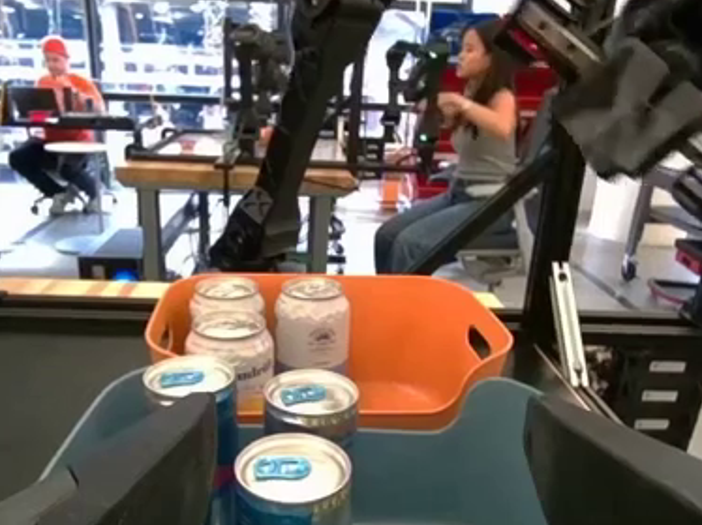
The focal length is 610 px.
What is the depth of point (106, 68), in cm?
394.6
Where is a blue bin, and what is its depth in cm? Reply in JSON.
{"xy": [443, 499], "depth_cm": 43.2}
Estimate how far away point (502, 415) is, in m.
0.407
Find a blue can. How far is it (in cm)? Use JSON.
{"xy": [293, 465], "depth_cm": 27.6}
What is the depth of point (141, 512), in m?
0.073
